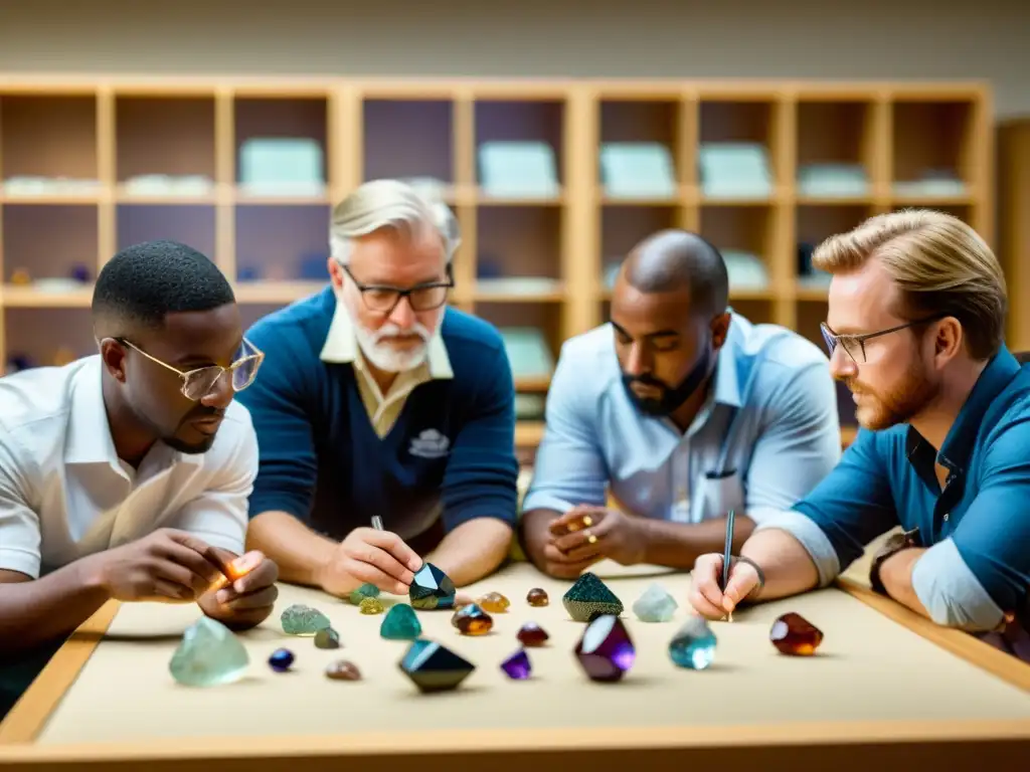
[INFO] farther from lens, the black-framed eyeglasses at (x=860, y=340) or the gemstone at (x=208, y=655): The black-framed eyeglasses
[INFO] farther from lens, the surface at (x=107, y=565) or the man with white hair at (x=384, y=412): The man with white hair at (x=384, y=412)
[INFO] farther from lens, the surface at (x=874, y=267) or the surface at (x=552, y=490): The surface at (x=552, y=490)
